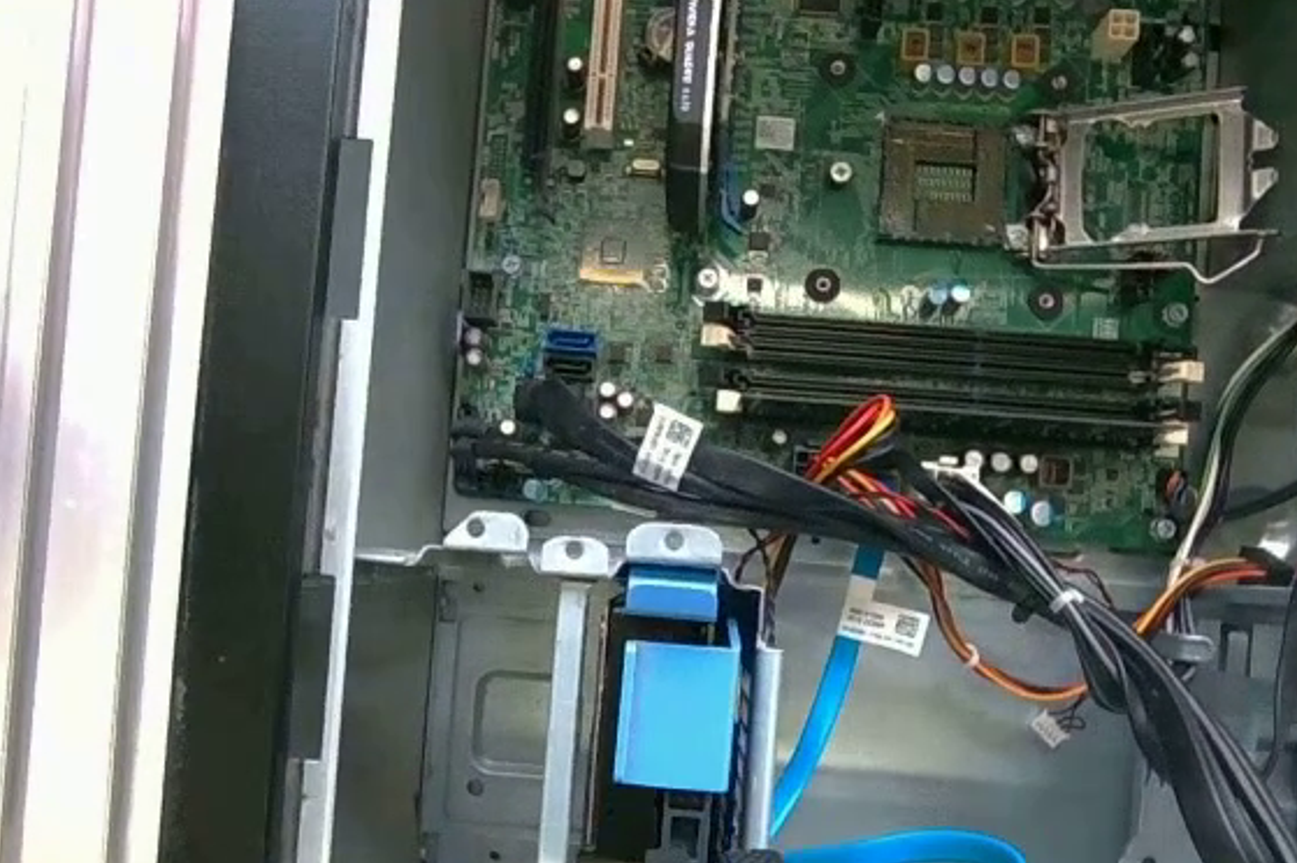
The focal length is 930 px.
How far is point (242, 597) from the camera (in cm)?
15.2
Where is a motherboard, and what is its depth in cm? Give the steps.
Location: (759, 186)
Edges: (474, 220), (1174, 263)
Apparent span = sqrt((1174 - 474)**2 + (263 - 220)**2) = 701 px
Actual span ~ 22.8 cm
Depth = focal length * actual span / apparent span = 930 * 22.8 / 701 = 30.2 cm
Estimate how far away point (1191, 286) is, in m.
0.305
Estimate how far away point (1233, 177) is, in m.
0.283
